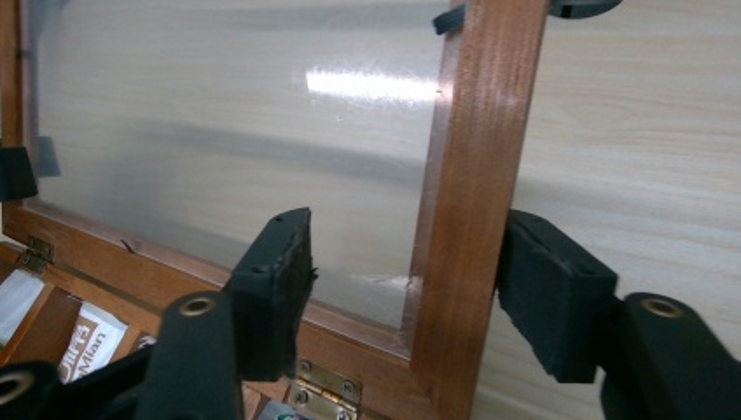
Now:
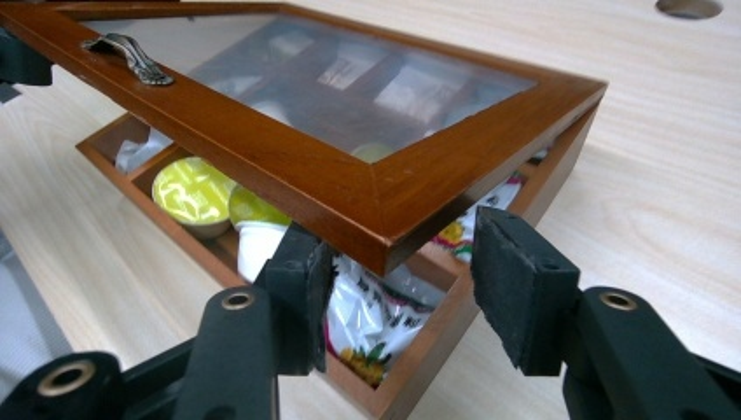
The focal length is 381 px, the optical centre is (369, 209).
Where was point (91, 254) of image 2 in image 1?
out of view
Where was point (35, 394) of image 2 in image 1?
on the gripper
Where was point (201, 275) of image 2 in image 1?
out of view
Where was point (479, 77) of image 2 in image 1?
out of view
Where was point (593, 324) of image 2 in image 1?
on the gripper
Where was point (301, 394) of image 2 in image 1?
out of view
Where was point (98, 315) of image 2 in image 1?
out of view
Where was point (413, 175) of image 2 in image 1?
moved
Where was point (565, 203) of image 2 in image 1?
out of view
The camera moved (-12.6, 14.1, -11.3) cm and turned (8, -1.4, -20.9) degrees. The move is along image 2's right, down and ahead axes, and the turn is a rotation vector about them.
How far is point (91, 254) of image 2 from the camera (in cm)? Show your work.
Same point in image 1: out of view, so can't triangulate
Estimated depth: about 25.5 cm
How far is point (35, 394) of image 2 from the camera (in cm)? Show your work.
Same point in image 1: it moves with the camera, so can't triangulate
Estimated depth: about 5.0 cm
